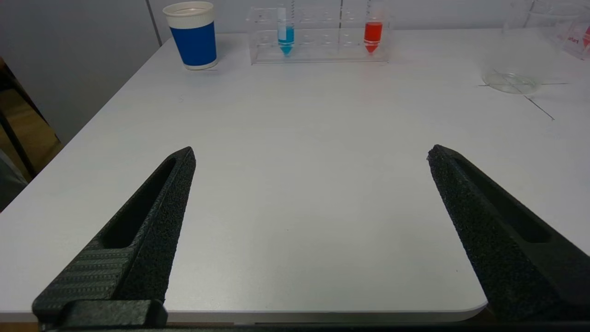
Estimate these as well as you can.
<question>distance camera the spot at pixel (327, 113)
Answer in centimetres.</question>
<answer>40.4</answer>
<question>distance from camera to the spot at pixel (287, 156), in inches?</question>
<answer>13.4</answer>
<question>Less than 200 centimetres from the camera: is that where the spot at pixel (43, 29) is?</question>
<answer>Yes</answer>
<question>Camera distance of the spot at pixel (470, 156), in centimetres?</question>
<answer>33.3</answer>
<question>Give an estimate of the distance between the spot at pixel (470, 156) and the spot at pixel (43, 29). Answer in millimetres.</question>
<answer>926</answer>
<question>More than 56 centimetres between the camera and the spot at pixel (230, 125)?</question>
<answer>No</answer>
